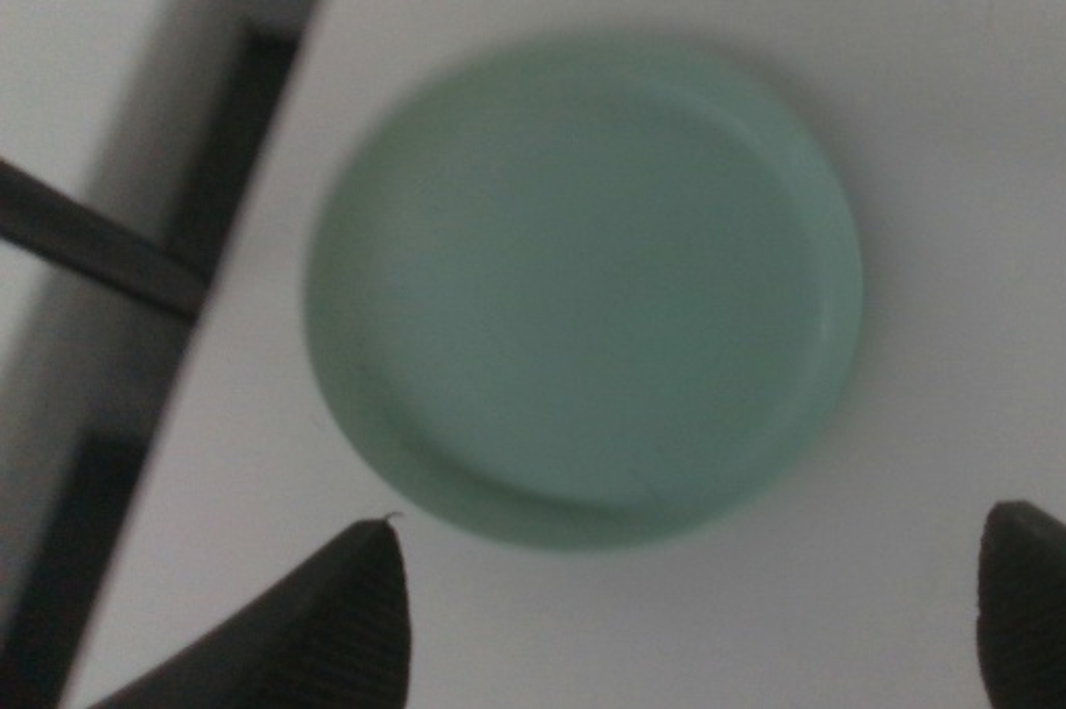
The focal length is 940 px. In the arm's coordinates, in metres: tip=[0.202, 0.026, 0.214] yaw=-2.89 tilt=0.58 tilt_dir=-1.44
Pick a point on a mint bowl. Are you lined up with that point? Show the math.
Mint bowl: pixel (583, 307)
Where the gripper would land: (636, 559)
Offset right in the image ≈ -0.017 m
Offset up in the image ≈ 0.087 m
Image right, in the arm's axes = (cos(yaw), sin(yaw)) = (cos(-2.89), sin(-2.89)) = (-0.969, -0.249)
Image up, in the arm's axes = (-sin(yaw), cos(yaw)) = (0.249, -0.969)
Move = offset right * image right + offset up * image up = -0.017 * (-0.969, -0.249) + 0.087 * (0.249, -0.969) = (0.038, -0.080) m
New position = tip + move = (0.202, 0.026) + (0.038, -0.080) = (0.240, -0.054) m
Distance to move = sqrt(0.038^2 + (-0.080)^2) = 0.089 m
Lined up (within 0.02 m)? 0.089 >= 0.02, so no
